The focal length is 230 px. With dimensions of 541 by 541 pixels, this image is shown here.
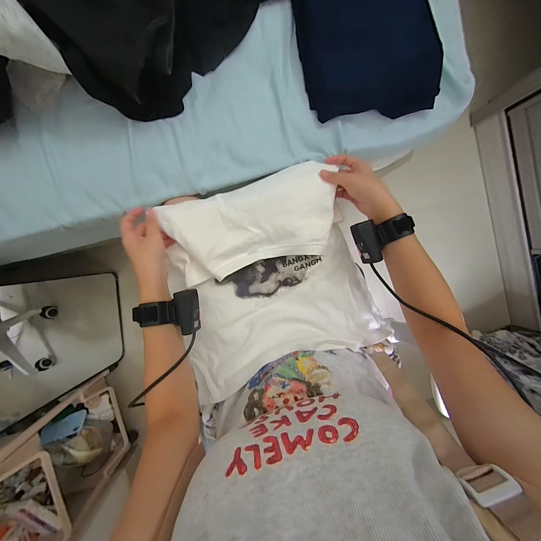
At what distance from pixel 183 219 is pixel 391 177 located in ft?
4.401

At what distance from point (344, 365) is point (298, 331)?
9.5 cm

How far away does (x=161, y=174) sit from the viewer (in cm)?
43.5

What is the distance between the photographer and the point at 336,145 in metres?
0.464

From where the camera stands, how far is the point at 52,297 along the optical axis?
1.054 m

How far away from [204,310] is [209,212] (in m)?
0.183

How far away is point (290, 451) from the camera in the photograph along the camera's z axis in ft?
0.706

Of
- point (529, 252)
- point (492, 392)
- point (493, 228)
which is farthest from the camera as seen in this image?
point (493, 228)

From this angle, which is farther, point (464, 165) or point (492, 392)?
point (464, 165)

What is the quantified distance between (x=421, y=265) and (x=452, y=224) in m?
1.156

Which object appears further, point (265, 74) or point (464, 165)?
point (464, 165)

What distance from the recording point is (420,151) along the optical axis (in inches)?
46.50

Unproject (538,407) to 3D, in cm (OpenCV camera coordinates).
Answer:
(90.9, 46.4, 78.3)

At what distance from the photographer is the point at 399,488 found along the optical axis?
0.174 m

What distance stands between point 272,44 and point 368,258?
42.7 cm

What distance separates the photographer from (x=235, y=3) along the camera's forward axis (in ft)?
1.299

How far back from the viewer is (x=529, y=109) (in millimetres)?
822

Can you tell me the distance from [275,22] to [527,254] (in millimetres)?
1235

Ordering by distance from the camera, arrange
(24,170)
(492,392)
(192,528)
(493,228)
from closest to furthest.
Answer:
1. (192,528)
2. (492,392)
3. (24,170)
4. (493,228)

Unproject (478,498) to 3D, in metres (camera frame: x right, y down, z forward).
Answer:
(0.150, 0.164, 0.166)

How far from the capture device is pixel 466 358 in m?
0.277

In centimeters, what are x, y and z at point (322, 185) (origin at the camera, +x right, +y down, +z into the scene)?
(9.2, -15.2, 41.2)

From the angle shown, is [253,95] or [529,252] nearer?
[253,95]
